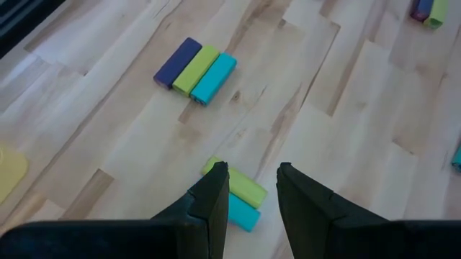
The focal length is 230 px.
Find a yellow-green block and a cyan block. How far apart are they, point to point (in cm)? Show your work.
Yellow-green block: pixel (196, 69), depth ~ 30.1 cm
Cyan block: pixel (209, 85), depth ~ 29.6 cm
Gap in the image plane ~ 2.8 cm
Depth gap = 30.1 - 29.6 = 0.5 cm
Straight-line distance = sqrt(gap in the image plane**2 + depth gap**2) = sqrt(2.8**2 + 0.5**2) = 2.8 cm
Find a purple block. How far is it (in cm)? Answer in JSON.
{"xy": [178, 61], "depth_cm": 30.2}
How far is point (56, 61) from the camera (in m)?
0.297
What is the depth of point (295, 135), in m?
0.305
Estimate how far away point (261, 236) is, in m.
0.265
